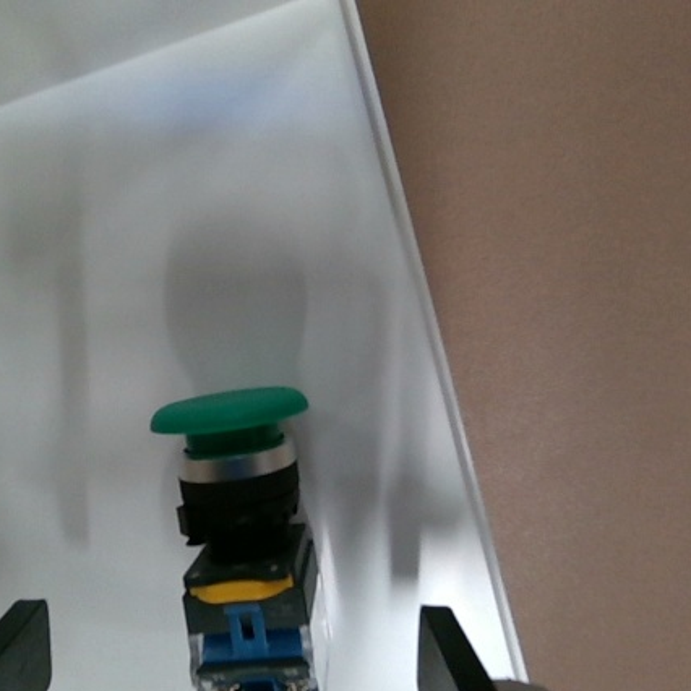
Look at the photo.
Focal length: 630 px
### How far off are the gripper fingertips from the button seen at (242, 550)? (Unit: mm)
26

